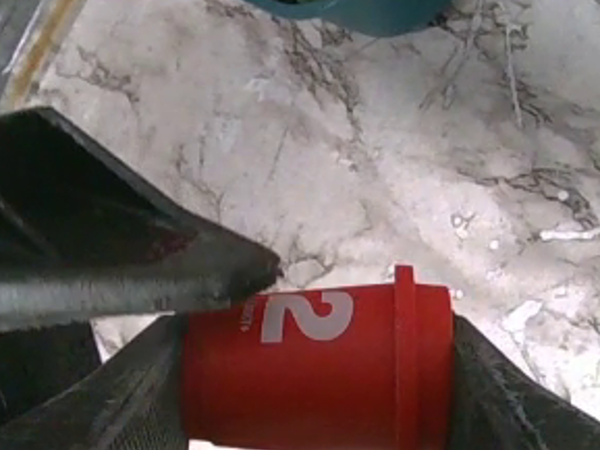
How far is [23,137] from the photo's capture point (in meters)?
0.171

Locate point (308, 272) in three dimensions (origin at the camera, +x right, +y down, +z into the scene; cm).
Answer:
(0.4, 2.3, 39.6)

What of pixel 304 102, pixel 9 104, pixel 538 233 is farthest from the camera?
pixel 9 104

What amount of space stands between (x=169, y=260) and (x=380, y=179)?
0.255 metres

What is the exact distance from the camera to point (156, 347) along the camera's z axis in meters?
0.124

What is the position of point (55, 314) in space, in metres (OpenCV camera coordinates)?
(-0.037, 0.014, 0.126)

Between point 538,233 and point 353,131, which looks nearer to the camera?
point 538,233

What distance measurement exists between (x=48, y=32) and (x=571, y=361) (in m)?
0.479

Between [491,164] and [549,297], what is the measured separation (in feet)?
0.202

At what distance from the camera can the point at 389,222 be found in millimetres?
366

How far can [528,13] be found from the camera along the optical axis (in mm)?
334

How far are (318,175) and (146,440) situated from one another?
304 millimetres

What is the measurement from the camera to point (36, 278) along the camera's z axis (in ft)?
0.411

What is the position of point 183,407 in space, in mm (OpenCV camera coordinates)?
(-19, 30, 132)

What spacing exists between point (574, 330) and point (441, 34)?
0.479ft

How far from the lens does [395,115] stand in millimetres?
374

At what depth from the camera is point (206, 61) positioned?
48.0 cm

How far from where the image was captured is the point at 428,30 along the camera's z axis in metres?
0.368

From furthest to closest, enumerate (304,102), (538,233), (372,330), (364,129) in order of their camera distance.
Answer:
(304,102) → (364,129) → (538,233) → (372,330)

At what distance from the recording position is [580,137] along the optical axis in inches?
12.12

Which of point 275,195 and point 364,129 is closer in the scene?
point 364,129

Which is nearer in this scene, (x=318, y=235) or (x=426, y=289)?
(x=426, y=289)
